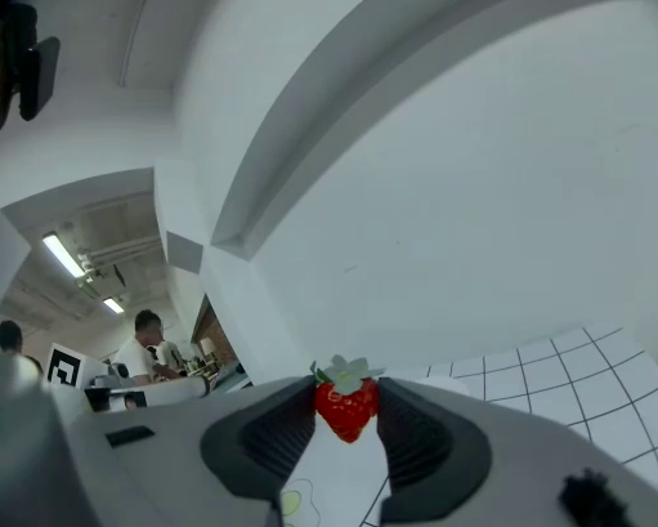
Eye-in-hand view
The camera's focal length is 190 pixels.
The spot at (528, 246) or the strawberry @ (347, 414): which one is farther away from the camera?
The spot at (528, 246).

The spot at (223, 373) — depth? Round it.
131 cm.

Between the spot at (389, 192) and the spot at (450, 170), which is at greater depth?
The spot at (389, 192).

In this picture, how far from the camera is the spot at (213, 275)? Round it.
90 cm.

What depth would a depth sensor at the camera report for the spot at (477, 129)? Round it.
28 cm.

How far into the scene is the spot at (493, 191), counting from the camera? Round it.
29 cm.

